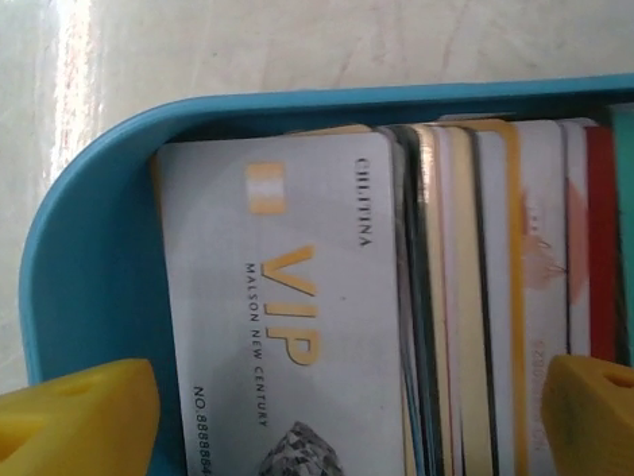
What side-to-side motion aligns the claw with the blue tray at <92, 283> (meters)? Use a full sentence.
I need to move sideways to line up with the blue tray at <92, 283>, and the move is 0.054 meters to the left.
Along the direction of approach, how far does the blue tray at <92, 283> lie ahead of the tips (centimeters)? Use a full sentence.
Only counting the approach direction, the blue tray at <92, 283> is forward of the fingertip plane by 2.2 centimeters.
